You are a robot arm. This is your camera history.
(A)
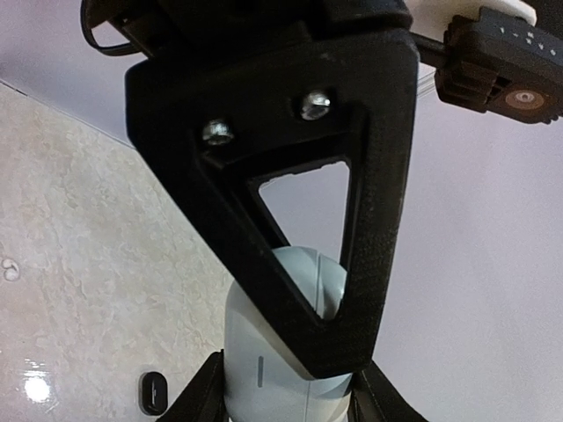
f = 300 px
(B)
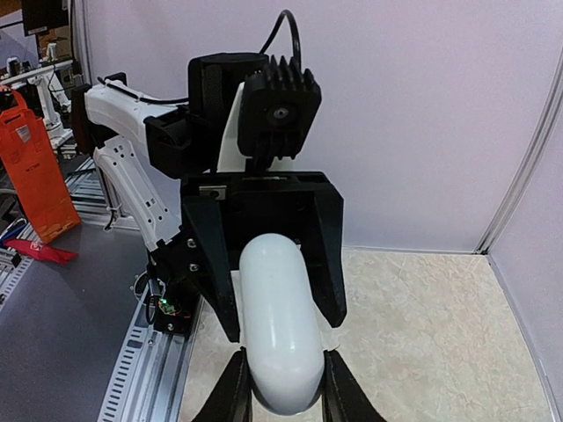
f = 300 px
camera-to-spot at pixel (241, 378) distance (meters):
0.074
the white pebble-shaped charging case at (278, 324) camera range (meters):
0.082
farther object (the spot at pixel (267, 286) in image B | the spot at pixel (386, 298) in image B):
spot at pixel (386, 298) in image B
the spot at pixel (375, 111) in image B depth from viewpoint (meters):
0.536
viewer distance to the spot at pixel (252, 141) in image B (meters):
0.150
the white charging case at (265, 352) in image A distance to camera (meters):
0.074
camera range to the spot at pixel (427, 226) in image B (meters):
0.709
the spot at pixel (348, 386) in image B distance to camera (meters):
0.068
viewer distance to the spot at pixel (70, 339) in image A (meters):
0.298
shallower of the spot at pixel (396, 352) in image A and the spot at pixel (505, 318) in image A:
spot at pixel (505, 318) in image A
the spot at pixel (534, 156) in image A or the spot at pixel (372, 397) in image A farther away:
spot at pixel (534, 156) in image A
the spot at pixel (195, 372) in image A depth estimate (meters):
0.445
